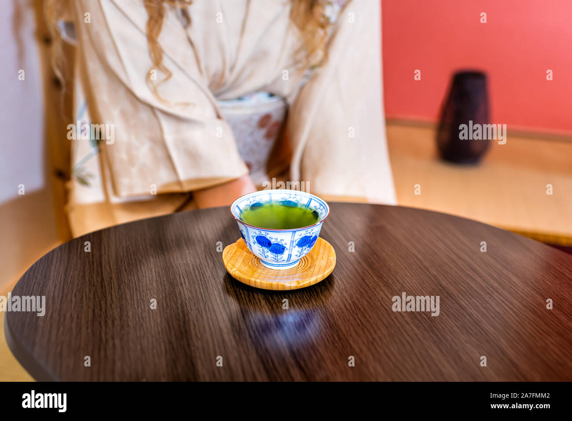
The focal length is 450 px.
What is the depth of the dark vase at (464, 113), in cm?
161.0
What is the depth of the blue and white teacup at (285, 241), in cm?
55.7
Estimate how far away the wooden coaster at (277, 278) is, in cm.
56.8
